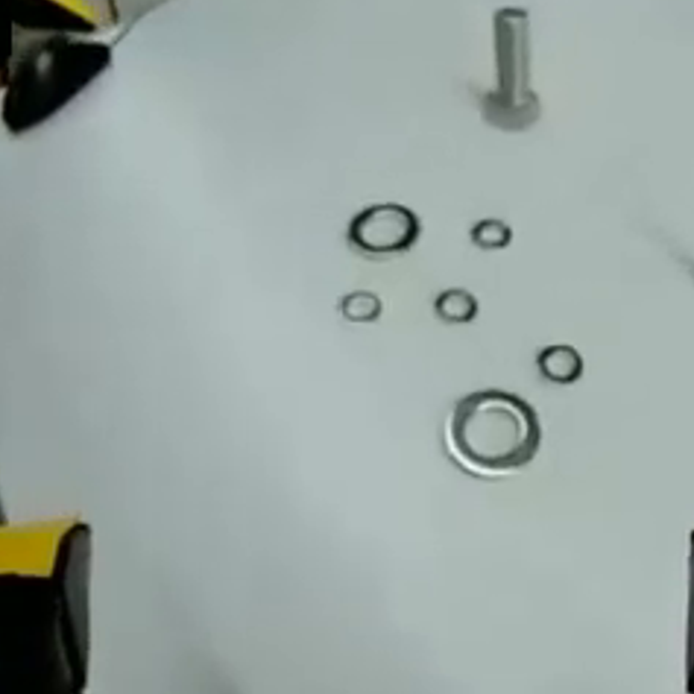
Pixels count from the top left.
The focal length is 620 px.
1. Assuming the camera doesn't move, which way should the washer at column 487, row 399 be pushed sideways so it sits in the horizontal centre of the image?
a) right b) left
b
2. How should the washer at column 487, row 399 be displaced, using the camera's left/right, up/down and forward/back directions, so that it sits where the large bolt at column 510, row 106 is?
a) 1 in left, then 6 in up, then 4 in forward b) 1 in left, then 6 in down, then 4 in forward c) 1 in right, then 6 in up, then 4 in forward d) 1 in right, then 6 in down, then 4 in forward
c
3. Is the washer too wide to fit in a gripper that opens to 3 in?
a) Yes b) No
b
